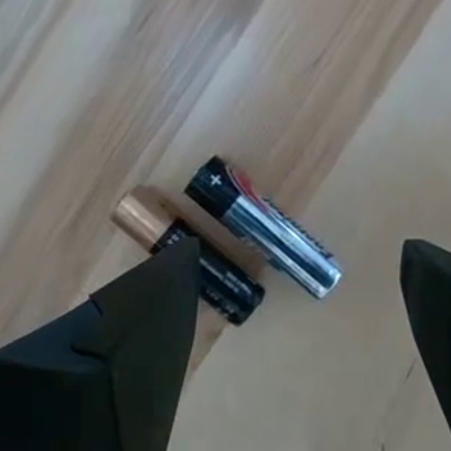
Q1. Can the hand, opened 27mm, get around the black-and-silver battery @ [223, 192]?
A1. yes

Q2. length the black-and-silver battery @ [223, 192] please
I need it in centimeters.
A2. Somewhere around 5.1cm.

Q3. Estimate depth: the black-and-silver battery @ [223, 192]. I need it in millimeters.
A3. Looks like 137mm.

